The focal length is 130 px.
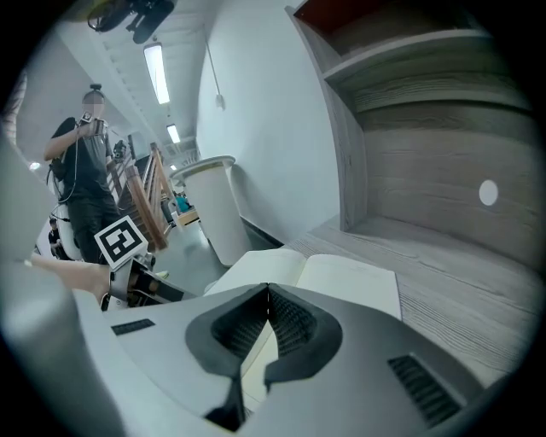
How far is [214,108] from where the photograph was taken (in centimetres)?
100.7

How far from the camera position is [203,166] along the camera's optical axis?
0.639 meters

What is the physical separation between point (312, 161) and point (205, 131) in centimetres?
201.5

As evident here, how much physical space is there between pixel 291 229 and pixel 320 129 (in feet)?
1.724

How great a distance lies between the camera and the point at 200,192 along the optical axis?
2.357 ft

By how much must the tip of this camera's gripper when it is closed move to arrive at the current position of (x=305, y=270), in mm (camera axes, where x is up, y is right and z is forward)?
(-24, 60, 83)

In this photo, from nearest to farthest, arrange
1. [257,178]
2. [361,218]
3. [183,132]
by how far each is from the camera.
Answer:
[361,218] → [257,178] → [183,132]

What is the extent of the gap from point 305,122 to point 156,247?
254.1 centimetres

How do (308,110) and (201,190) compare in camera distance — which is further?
(201,190)

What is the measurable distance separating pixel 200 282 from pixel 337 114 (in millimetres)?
1195

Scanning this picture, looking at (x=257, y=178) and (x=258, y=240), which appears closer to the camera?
(x=257, y=178)

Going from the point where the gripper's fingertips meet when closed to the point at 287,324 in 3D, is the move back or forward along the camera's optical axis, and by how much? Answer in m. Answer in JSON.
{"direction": "back", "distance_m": 0.027}

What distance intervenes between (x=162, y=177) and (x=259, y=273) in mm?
3576

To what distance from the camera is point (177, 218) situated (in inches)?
46.92

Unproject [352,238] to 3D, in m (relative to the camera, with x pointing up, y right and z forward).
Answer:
(-0.039, 0.176, 0.253)

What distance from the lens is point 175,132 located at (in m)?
2.294

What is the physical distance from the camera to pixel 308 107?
340 millimetres

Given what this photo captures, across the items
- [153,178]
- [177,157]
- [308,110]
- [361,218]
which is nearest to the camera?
[361,218]

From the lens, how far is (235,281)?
0.217m

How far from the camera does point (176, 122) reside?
210.9 centimetres

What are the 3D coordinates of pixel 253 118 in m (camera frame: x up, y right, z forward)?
(0.565, -0.099, 0.600)

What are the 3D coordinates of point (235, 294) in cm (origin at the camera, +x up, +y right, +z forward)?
(-5.5, -2.7, 8.6)

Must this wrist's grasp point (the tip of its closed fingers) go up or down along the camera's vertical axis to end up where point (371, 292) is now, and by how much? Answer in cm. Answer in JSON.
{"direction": "down", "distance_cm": 3.9}

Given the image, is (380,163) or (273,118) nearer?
(380,163)

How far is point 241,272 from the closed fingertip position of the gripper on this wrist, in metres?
0.148

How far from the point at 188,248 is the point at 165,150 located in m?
3.265

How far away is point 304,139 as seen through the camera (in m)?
0.415
